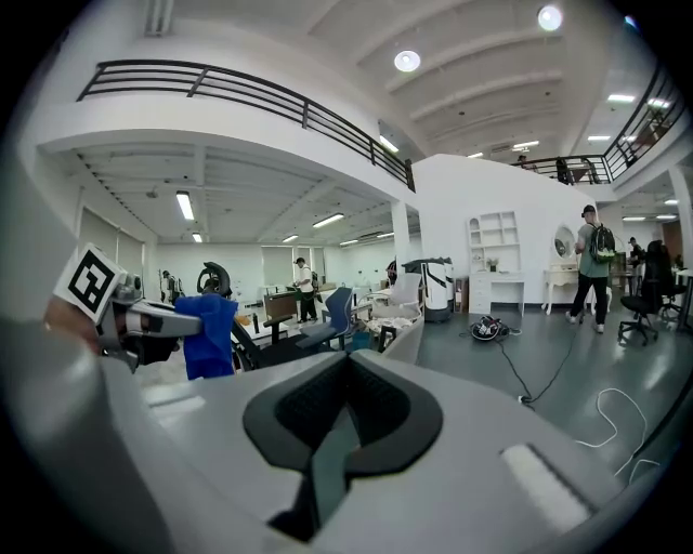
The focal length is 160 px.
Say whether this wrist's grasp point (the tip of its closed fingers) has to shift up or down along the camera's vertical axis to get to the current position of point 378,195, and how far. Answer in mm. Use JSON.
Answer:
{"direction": "up", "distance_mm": 1502}

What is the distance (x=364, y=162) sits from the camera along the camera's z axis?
2.346 meters

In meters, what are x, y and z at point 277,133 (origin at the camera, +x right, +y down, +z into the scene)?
(-0.766, -1.500, 1.349)

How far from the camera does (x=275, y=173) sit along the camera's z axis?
2155 mm

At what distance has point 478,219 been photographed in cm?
262.3

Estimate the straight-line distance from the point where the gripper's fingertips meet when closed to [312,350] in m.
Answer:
0.794

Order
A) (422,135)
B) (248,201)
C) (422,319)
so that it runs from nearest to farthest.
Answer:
1. (422,319)
2. (248,201)
3. (422,135)

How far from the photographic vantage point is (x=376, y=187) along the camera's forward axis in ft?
8.327

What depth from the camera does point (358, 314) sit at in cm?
284.4

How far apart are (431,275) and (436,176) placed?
2.546m

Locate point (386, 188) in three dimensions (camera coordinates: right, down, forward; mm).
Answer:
(681, -1529, 2733)

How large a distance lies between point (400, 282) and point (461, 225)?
2.118 m

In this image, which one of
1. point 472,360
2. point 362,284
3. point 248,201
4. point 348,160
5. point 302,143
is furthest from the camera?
point 362,284

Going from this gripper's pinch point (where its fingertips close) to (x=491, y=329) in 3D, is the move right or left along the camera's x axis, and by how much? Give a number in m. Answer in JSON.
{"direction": "right", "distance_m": 1.791}

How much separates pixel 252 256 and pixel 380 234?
5133mm

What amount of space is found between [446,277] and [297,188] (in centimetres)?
324.5

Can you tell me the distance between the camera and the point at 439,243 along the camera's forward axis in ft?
10.881

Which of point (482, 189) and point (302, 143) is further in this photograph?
point (482, 189)

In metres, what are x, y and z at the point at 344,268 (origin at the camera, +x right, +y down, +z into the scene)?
(-0.171, -0.156, 7.178)

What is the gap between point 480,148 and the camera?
4673 millimetres

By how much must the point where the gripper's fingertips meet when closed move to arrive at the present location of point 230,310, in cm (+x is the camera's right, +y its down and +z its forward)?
(-17.5, 0.5, 10.6)

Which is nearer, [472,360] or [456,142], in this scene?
[472,360]

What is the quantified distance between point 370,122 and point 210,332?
4731mm

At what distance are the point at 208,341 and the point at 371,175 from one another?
9.554 ft

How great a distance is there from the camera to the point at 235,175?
1.968m

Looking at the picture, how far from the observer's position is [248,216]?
367.5 centimetres

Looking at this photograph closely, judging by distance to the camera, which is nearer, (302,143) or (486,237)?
(302,143)
